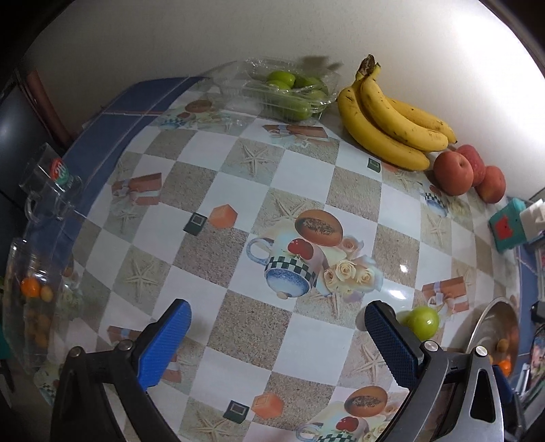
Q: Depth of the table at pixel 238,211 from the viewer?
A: 8.9 inches
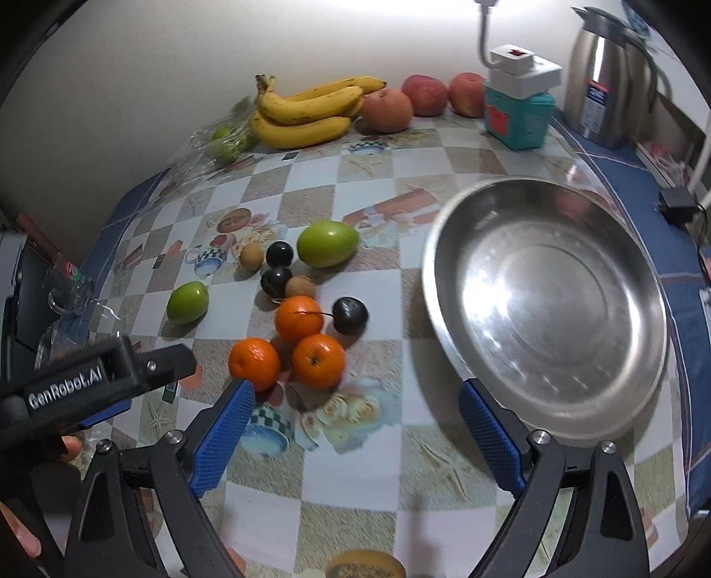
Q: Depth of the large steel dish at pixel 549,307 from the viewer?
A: 7.1 inches
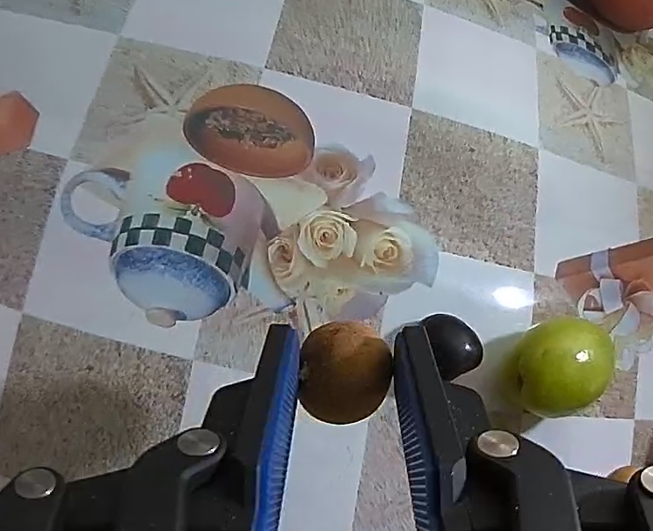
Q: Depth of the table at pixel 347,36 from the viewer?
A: 9.1 inches
